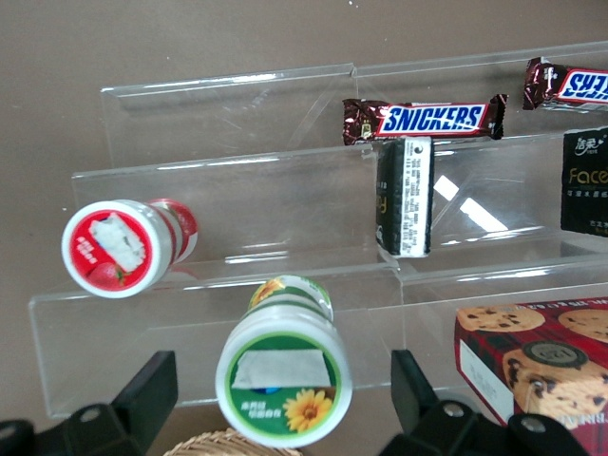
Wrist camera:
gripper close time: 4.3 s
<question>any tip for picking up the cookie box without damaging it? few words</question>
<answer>Grip gently, don't crush the cardboard</answer>
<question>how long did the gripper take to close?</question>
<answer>The gripper took 4.3 s to close.</answer>
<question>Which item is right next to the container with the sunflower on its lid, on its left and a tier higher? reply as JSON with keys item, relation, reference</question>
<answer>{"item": "container with strawberry on its lid", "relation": "left of and one tier above", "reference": "container with sunflower on its lid"}</answer>
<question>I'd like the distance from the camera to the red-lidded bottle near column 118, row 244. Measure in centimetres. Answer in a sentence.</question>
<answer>The distance between the camera and the red-lidded bottle near column 118, row 244 comes out to 19.9 centimeters.</answer>
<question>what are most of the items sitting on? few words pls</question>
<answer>A clear plastic tiered display rack</answer>
